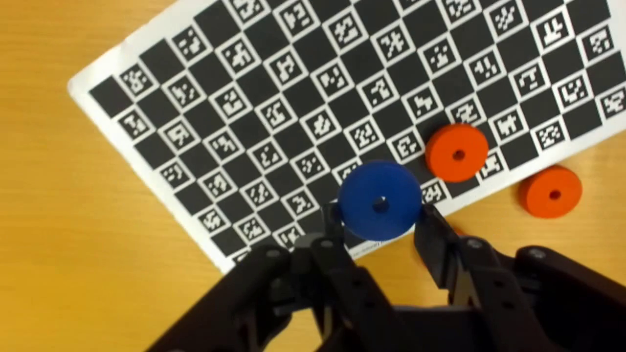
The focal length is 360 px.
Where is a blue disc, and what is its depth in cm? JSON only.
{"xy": [380, 186], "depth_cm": 16.1}
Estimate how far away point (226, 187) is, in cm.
24.2
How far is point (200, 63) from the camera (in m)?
0.21
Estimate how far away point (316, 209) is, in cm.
24.8
